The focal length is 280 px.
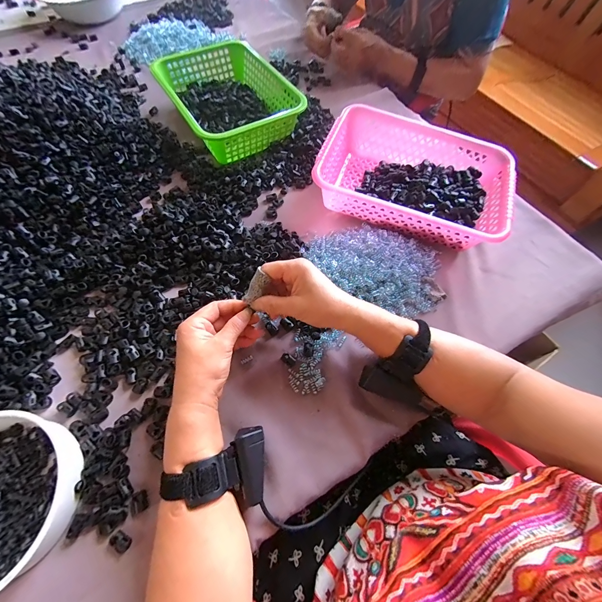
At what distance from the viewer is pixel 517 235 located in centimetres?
50.4

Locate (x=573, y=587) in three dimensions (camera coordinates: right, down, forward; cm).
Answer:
(16.0, 16.9, 16.5)

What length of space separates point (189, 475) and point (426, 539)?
0.702 feet

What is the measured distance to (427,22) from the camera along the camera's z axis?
70.9 cm

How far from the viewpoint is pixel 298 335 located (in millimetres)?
398

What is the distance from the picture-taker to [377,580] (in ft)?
0.75

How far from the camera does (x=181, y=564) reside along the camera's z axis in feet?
0.76

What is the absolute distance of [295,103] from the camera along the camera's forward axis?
1.837ft

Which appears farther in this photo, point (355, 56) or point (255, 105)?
point (355, 56)

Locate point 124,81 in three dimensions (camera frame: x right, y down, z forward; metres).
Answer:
(-0.430, -0.536, 0.683)

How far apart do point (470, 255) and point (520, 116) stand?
3.276 ft

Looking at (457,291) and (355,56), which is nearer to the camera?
(457,291)

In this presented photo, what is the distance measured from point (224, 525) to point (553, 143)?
1432 mm

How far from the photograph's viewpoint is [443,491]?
315mm

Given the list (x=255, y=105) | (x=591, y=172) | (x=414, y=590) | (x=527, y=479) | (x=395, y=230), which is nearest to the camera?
(x=414, y=590)

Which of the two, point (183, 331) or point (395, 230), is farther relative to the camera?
point (395, 230)

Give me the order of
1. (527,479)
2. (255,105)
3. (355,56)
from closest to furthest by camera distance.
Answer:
(527,479)
(255,105)
(355,56)

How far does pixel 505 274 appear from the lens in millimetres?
467

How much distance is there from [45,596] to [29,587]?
0.02 metres

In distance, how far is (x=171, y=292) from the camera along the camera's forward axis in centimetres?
42.0

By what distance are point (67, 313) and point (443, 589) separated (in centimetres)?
51.8

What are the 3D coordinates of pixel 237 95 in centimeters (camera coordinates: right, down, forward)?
(-14.0, -45.2, 61.5)

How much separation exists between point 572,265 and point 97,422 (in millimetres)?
747
